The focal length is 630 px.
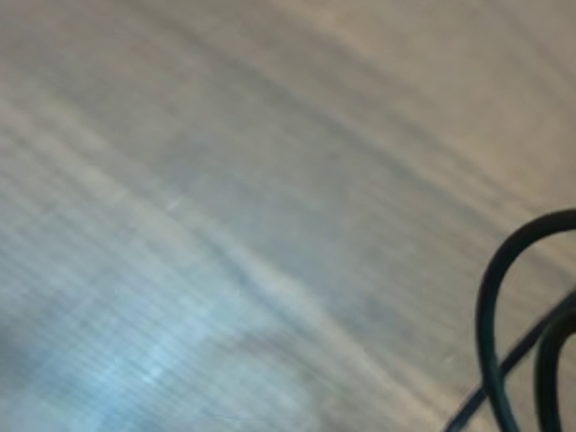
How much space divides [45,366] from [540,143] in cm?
26.5

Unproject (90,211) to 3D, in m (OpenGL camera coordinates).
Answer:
(-0.067, 0.001, -0.229)

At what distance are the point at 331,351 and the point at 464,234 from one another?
93 mm

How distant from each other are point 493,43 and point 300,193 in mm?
156

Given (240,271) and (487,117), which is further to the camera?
(487,117)

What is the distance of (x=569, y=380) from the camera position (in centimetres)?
30.0

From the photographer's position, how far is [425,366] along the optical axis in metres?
0.267

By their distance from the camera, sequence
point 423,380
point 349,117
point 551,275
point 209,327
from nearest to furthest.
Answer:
point 209,327 → point 423,380 → point 349,117 → point 551,275

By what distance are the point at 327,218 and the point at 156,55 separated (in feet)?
0.302

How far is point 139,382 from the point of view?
0.219 m

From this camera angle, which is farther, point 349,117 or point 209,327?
point 349,117

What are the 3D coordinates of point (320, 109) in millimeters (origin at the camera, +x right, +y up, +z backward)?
(15, 46, -281)

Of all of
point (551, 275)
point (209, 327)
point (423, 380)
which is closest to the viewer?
point (209, 327)

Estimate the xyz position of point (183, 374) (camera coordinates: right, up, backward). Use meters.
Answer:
(-0.036, -0.056, -0.225)

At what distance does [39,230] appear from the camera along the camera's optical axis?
22.0 cm

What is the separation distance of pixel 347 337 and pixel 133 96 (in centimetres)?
12.4

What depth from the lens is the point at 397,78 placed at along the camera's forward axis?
1.002 feet

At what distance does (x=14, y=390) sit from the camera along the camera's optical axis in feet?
0.668

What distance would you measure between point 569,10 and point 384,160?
7.39 inches

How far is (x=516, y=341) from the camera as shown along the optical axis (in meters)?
0.292

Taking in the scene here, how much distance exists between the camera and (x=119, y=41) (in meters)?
0.252

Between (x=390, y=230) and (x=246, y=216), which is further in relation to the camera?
(x=390, y=230)

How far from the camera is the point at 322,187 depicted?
270 millimetres
